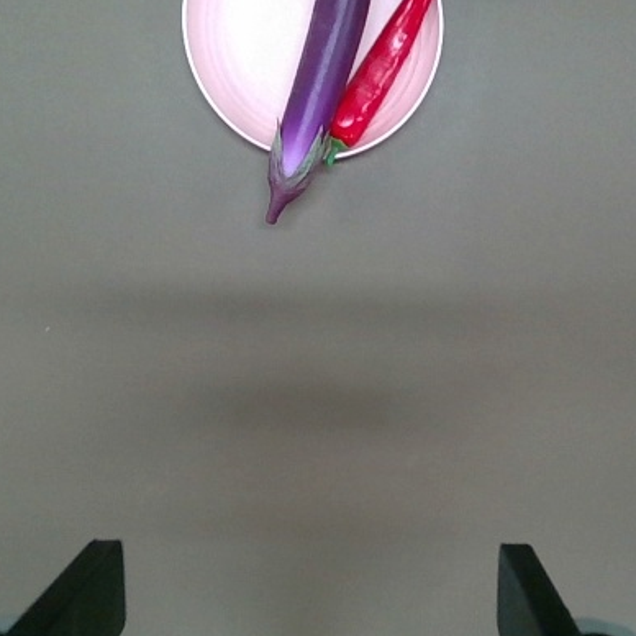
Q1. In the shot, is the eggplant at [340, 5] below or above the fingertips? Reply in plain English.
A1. In the shot, the eggplant at [340, 5] is above the fingertips.

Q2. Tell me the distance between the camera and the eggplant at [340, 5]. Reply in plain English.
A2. Estimated at 44.8 centimetres.

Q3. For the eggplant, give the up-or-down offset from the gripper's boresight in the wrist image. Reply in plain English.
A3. Target offset 25.6 centimetres up.

